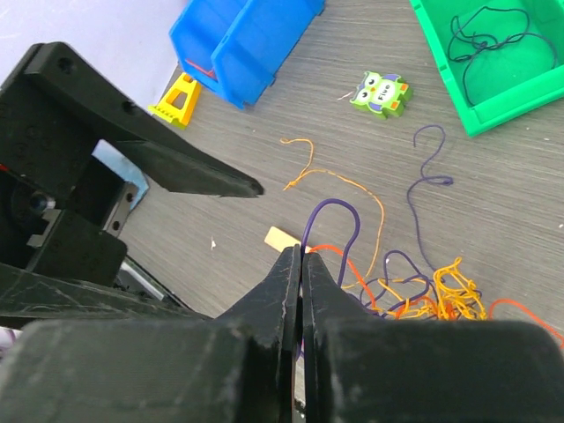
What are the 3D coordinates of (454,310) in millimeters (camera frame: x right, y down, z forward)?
(172, 99, 366)

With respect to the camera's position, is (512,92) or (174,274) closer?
(512,92)

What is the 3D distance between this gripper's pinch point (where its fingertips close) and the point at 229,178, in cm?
8.1

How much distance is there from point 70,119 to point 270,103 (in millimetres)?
436

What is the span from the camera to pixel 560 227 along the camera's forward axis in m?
0.34

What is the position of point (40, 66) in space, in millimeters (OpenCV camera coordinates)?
(-106, -64, 175)

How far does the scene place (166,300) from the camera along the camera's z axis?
61.3 centimetres

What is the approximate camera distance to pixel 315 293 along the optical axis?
95mm

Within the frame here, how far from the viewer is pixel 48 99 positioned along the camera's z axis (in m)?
0.19

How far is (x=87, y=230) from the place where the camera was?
0.21m

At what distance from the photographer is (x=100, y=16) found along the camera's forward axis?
732 millimetres

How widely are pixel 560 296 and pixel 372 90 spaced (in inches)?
12.25

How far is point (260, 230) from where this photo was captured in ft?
1.79

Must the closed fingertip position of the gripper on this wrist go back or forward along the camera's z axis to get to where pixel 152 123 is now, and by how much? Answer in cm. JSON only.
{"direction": "forward", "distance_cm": 5.5}

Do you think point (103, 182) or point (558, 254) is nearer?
point (103, 182)

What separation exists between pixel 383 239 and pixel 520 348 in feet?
1.37

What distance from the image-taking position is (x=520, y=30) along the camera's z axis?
1.335ft

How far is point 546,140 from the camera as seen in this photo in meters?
0.36

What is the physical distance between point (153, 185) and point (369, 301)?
1.553 feet

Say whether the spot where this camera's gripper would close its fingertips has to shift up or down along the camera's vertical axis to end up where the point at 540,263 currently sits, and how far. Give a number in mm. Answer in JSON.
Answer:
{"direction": "down", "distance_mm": 32}

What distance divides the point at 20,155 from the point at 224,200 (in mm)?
428

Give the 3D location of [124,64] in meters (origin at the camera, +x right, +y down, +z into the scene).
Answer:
(-0.317, -0.297, 0.792)

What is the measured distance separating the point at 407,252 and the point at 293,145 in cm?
23.3

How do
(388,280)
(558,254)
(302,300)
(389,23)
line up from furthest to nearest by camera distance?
(389,23) > (388,280) > (558,254) > (302,300)

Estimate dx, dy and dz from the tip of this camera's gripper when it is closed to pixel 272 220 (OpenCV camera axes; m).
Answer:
(-0.020, -0.004, 0.390)

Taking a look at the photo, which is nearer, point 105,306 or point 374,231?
point 105,306

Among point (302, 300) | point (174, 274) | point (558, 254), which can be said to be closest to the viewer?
point (302, 300)
